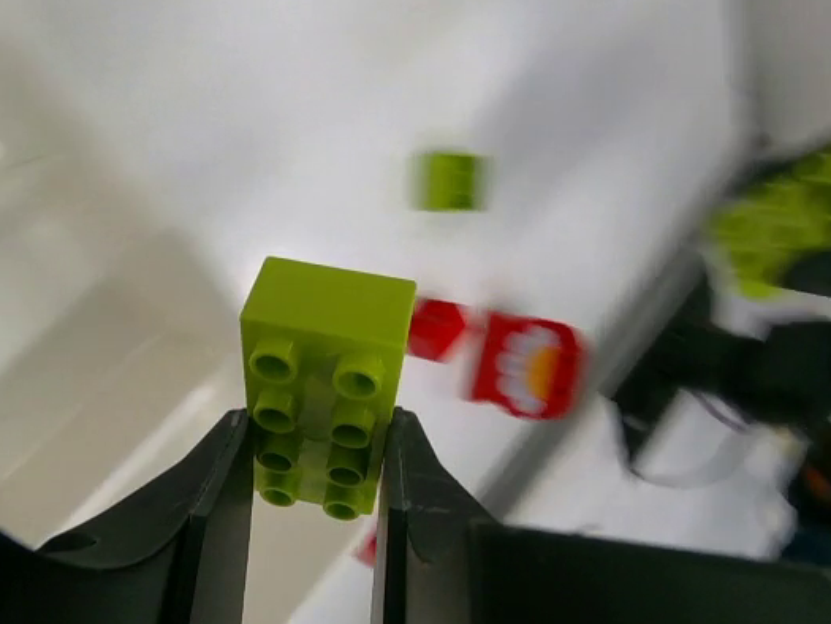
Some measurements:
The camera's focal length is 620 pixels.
- the green brick @ 450,178_width (meters): 0.04
- the green brick @ 450,178 distance from viewpoint (meters): 0.35
